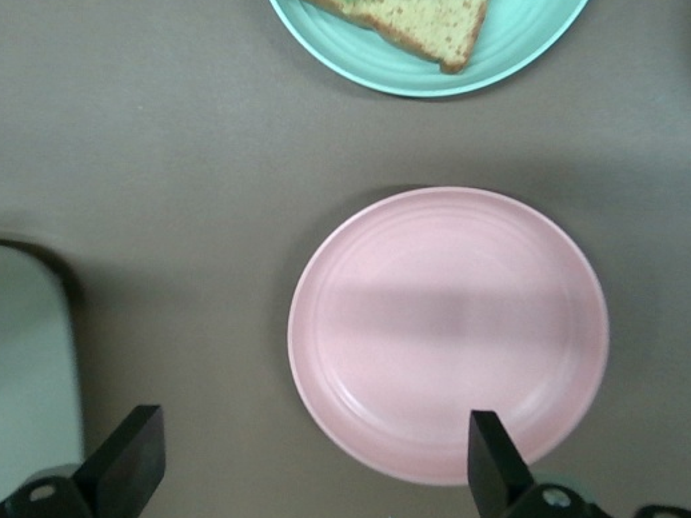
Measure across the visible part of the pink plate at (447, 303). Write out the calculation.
True size ≈ 20.3 cm
Opposite edges: (296, 382), (597, 285)
Size in the image = √((597 − 296)² + (382 − 285)²) = 316 px
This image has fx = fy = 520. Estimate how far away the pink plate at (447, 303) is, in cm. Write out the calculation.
Distance from the camera = focal length × true size / size in the image = 520 × 20.3 / 316 = 33.4 cm
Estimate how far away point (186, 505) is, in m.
0.390
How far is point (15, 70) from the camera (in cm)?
33.2
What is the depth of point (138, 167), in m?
0.339
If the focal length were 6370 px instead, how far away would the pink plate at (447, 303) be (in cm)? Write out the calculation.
Distance from the camera = focal length × true size / size in the image = 6370 × 20.3 / 316 = 409.2 cm
